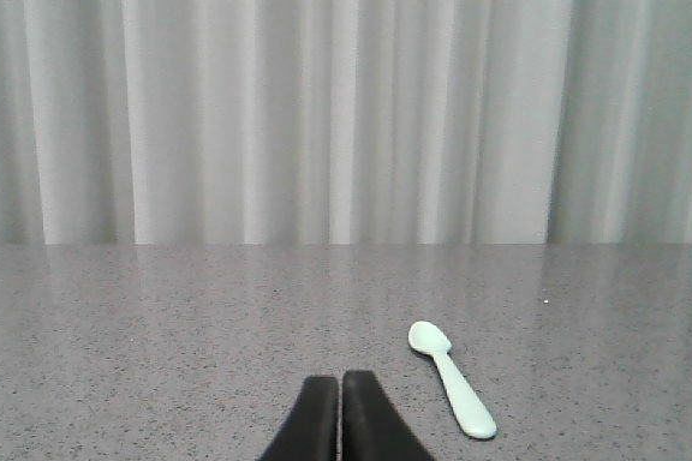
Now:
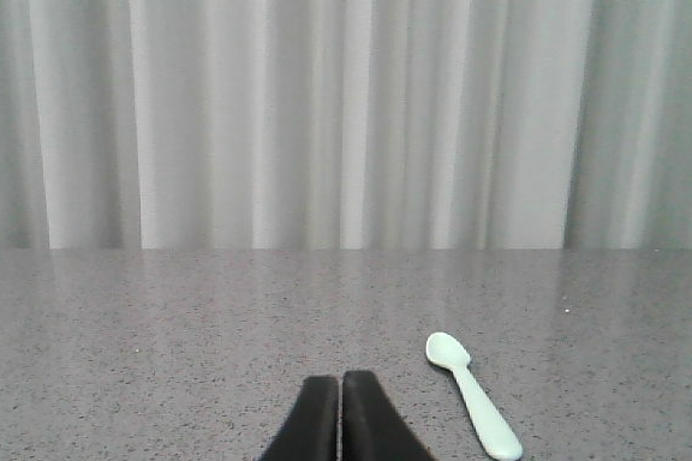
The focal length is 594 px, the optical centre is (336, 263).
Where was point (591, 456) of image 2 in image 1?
[561, 434]
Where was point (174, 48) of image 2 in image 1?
[167, 48]
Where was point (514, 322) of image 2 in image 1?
[495, 312]
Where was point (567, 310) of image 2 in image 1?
[546, 301]
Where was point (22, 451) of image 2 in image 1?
[22, 432]
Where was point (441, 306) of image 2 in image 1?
[425, 298]
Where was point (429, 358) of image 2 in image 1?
[412, 345]
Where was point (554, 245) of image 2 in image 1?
[537, 240]
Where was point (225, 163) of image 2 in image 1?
[216, 161]
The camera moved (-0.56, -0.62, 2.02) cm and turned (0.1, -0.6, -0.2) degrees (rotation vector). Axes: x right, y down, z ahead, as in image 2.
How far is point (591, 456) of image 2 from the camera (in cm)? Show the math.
In image 1: (561, 434)
Lens distortion: small
With the camera's turn undone = (561, 434) rotated by (-0.1, 0.6, 0.2) degrees = (568, 437)
Shift in x = 568 − 591 = -23 px
Pixels from centre = 568 − 336 = 232 px
Depth = (focal length × move right − pixels from centre × move ahead) / shift = (594 × (-0.56) − 232 × 2.02) / (-23) = (-332.64 − 468.64) / (-23) = -801.28 / (-23) = 34.8 cm
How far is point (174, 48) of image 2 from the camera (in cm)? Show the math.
In image 1: (167, 48)
Lens distortion: small
With the camera's turn undone = (167, 48) rotated by (-0.1, 0.6, 0.2) degrees = (175, 49)
Shift in x = 175 − 174 = 1 px, too small to triangulate
Estimated depth ≈ 74.3 cm
